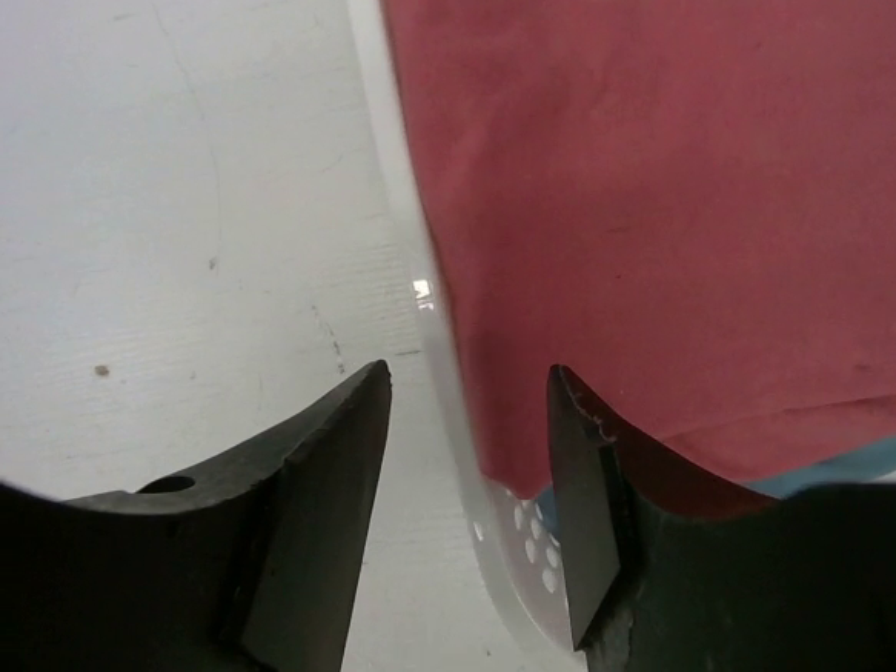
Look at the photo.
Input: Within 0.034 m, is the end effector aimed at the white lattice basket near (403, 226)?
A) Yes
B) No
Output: B
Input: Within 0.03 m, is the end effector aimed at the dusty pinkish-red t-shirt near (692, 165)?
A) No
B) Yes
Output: A
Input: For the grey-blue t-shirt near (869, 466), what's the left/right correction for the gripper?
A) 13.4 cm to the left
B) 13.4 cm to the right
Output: B
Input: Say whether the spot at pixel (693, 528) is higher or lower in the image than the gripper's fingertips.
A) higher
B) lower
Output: B
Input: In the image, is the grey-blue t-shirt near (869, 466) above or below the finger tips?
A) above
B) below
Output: B
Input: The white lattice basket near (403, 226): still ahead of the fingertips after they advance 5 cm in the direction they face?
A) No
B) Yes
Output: B
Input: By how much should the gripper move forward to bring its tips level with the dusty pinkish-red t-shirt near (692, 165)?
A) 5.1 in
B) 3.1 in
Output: B
